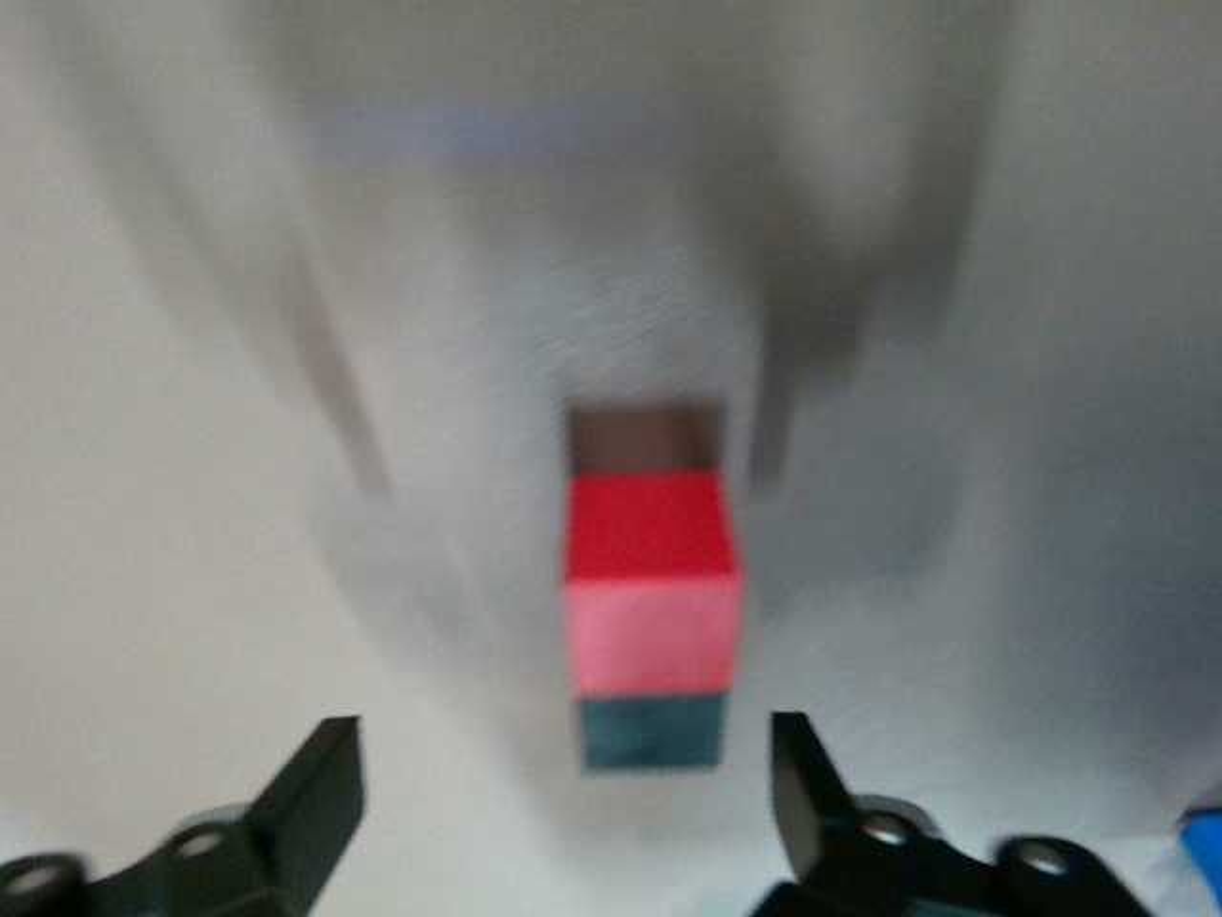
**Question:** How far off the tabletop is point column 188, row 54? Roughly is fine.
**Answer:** 0 centimeters

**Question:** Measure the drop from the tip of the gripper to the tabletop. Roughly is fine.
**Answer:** 4 centimeters

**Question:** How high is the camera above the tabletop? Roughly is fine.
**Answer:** 13 centimeters

